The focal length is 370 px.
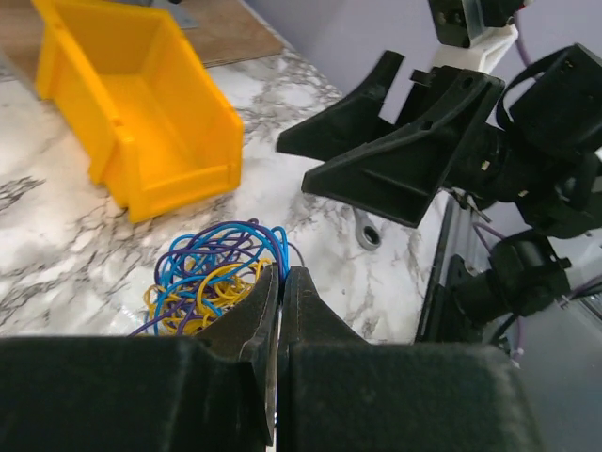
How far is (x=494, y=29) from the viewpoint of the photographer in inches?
9.86

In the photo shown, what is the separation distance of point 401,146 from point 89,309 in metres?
0.242

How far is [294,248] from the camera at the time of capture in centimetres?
40.2

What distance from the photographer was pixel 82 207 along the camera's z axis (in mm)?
298

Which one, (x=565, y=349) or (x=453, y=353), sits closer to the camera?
(x=453, y=353)

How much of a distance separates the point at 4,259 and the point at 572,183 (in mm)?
424

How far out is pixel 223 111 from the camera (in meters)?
0.343

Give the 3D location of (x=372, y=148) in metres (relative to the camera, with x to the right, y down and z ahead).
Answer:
(0.042, -0.051, 0.228)

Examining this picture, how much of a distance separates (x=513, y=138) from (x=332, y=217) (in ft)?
0.782

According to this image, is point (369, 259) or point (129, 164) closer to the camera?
point (129, 164)

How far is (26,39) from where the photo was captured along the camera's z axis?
344 mm

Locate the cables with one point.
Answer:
(212, 278)

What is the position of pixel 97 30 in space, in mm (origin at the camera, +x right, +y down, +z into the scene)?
(-181, -175, 319)

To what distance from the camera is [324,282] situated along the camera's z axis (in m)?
0.406

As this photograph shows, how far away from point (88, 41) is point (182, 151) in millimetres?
122

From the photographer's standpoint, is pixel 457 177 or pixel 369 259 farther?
pixel 369 259

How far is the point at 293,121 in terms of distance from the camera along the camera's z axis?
55.6 centimetres

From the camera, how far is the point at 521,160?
289 mm
